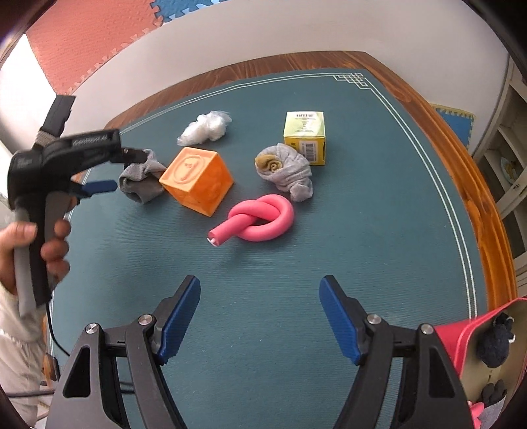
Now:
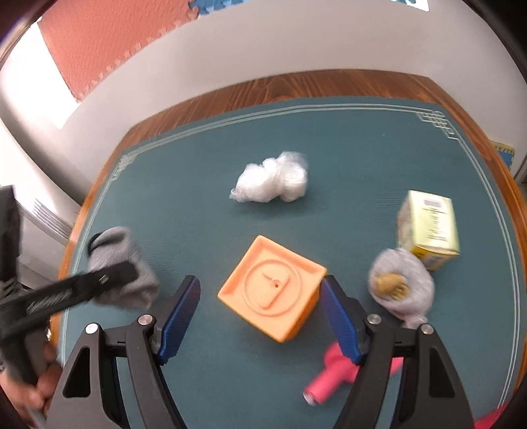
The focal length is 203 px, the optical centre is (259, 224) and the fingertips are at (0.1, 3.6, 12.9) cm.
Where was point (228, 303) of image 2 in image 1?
[164, 183]
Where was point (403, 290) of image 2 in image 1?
[277, 164]
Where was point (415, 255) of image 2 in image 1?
[289, 145]
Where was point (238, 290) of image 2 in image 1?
[170, 175]
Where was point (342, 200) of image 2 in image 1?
[251, 135]
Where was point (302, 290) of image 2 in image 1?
[203, 166]
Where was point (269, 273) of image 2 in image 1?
[187, 162]
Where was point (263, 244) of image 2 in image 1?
[187, 150]
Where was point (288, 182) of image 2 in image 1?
[211, 126]
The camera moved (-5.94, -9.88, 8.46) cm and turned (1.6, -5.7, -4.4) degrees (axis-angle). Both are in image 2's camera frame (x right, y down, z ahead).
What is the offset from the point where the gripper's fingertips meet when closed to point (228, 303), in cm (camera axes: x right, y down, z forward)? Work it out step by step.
In image 1: (164, 183)
Lens distortion: too large to triangulate
Depth by eye ≈ 12.7 cm
Right of the camera ≈ -2.1 cm
Down from the camera ≈ 5.2 cm
Offset = (right, down, depth) − fingertips = (-2.1, 5.2, 12.7) − (0.1, 3.6, 12.9) = (-2.2, 1.6, -0.2) cm
Between the fingers? maybe
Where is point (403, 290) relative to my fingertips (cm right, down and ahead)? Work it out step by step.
In image 1: (277, 164)
Lens distortion: too large to triangulate
Depth by eye ≈ 11.1 cm
Right of the camera ≈ 10.2 cm
Down from the camera ≈ 4.6 cm
Offset = (right, down, depth) − fingertips = (10.2, 4.6, 11.1) − (0.1, 3.6, 12.9) = (10.1, 1.0, -1.8) cm
Between the fingers? no
